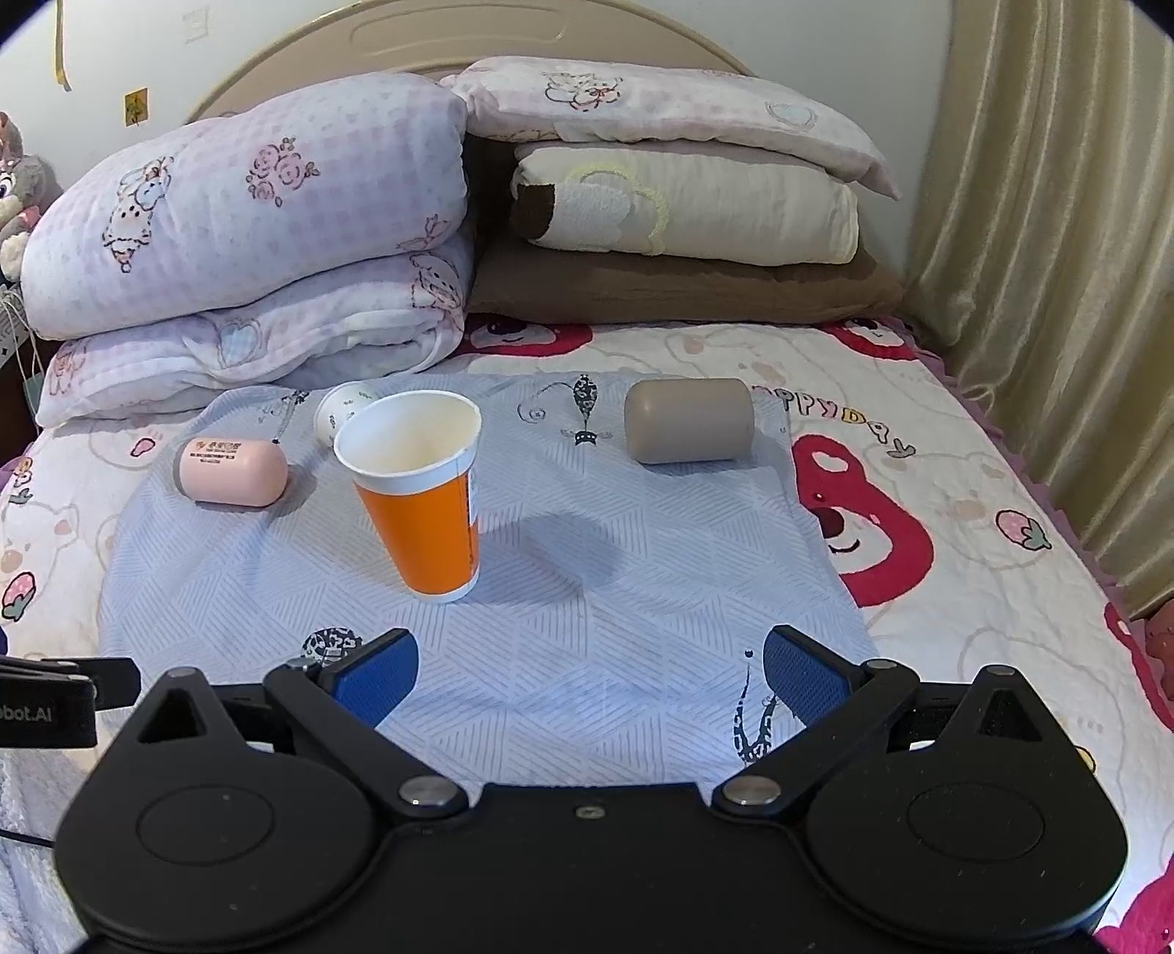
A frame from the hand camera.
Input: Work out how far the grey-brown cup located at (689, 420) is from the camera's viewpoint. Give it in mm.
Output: 453 mm
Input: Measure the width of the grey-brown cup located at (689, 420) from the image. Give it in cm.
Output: 7.5 cm
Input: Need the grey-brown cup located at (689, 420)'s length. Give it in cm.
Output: 11.5 cm
